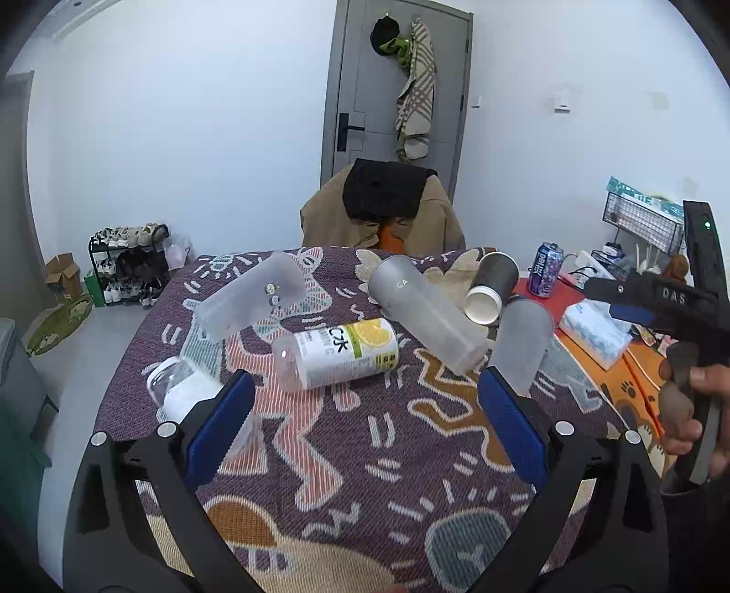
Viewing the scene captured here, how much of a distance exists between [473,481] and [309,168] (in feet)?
5.50

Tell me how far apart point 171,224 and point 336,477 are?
188.8 centimetres

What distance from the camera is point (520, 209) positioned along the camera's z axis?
1.18 metres

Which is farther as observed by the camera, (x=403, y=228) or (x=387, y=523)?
(x=403, y=228)

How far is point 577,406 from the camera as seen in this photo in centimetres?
27.6

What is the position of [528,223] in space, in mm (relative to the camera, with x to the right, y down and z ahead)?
(773, -324, 1138)

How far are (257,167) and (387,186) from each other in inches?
37.83

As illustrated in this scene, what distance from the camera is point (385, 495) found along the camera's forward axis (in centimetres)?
19.9

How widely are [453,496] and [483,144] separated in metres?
1.70

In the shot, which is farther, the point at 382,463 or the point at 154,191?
the point at 154,191

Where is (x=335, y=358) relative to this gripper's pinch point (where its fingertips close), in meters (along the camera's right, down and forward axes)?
(-0.029, 0.032, 0.143)

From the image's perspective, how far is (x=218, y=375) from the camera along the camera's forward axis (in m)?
0.29

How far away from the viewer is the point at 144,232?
1.27 metres

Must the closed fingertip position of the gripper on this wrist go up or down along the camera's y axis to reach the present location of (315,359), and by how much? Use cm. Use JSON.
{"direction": "down", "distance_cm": 3.1}

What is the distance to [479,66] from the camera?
1211mm

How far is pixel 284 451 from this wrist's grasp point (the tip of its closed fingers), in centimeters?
16.8

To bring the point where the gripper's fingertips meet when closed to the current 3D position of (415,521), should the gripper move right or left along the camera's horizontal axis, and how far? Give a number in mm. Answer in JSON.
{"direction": "right", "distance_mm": 43}

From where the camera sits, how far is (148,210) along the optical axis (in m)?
1.38

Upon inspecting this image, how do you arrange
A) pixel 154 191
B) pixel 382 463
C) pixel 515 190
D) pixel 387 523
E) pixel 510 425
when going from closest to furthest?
pixel 510 425
pixel 387 523
pixel 382 463
pixel 515 190
pixel 154 191

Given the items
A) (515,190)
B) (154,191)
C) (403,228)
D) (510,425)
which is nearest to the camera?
(510,425)

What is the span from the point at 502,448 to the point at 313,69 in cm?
179.4

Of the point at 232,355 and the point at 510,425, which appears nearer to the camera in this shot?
the point at 510,425

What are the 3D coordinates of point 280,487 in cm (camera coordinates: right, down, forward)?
(-7.3, 17.0, 19.2)

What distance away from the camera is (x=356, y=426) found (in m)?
0.26

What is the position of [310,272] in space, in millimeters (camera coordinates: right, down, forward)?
(-97, -35, 494)

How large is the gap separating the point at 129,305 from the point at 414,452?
2.10 meters

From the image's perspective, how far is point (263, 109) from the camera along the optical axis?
128.2 cm
